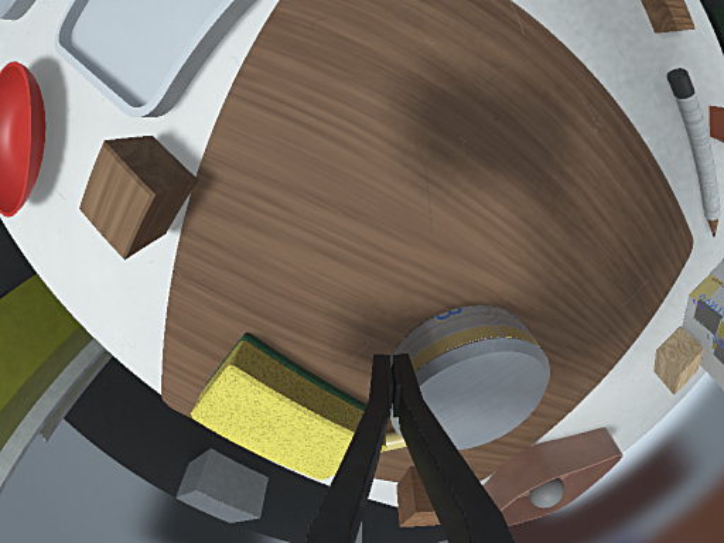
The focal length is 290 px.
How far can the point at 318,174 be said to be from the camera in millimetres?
113

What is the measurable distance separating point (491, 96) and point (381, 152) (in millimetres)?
53

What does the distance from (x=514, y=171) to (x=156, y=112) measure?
0.158 meters

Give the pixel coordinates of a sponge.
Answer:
[279,409]

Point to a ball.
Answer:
(547,494)

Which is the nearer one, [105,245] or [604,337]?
[105,245]

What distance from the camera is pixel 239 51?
91 millimetres

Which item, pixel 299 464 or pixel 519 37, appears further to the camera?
pixel 299 464

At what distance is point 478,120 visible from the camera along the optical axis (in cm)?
10.3

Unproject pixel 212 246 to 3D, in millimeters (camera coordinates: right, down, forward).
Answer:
(-70, -12, 126)

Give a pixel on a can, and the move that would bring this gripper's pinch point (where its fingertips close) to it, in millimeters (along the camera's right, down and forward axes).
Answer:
(475, 372), offset (37, 2, -2)

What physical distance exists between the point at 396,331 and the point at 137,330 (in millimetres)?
165

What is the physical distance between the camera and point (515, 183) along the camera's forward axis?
0.373 feet

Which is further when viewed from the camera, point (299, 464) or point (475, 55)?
point (299, 464)

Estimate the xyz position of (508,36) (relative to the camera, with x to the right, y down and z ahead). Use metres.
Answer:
(0.062, -0.100, 0.085)

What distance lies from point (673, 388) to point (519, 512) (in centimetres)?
24.3

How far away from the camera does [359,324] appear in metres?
0.144

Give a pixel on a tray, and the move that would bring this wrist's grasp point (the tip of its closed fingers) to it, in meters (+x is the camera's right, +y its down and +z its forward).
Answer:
(547, 467), offset (0.153, 0.132, 0.067)

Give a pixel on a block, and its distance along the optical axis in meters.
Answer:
[135, 193], 0.080 meters

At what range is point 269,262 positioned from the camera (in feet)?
0.424

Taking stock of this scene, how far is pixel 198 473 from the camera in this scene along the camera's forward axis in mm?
1612

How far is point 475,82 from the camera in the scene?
96 mm
